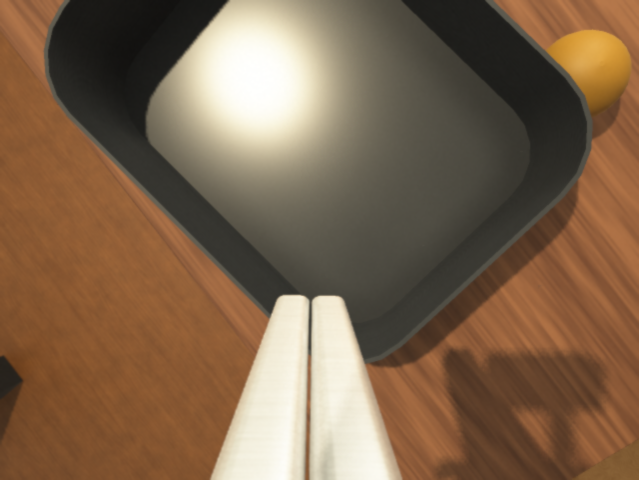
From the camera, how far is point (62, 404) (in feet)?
4.721

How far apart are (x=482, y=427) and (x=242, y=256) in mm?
237

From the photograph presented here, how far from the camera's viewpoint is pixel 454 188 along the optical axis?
0.318 meters

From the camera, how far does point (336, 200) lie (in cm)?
32.9

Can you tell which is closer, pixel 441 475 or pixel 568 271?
pixel 568 271

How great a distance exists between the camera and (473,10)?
0.244 meters

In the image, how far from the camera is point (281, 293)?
30.4cm

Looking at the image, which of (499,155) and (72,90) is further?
(499,155)

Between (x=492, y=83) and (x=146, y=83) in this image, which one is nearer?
(x=492, y=83)

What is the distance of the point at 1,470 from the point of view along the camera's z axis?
1494mm

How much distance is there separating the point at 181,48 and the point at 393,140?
18.6cm

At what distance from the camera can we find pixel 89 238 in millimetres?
1369

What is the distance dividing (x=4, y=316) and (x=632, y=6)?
1.793 metres

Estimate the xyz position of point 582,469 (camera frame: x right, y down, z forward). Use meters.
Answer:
(0.209, 0.182, 0.329)

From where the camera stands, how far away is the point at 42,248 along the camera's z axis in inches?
54.83

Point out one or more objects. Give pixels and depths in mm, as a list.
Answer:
- bin (328,139): 326 mm
- ball (594,66): 250 mm

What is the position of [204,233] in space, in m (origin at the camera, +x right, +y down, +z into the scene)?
(-0.078, -0.004, 0.280)

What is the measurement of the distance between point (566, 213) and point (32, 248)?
5.204 ft
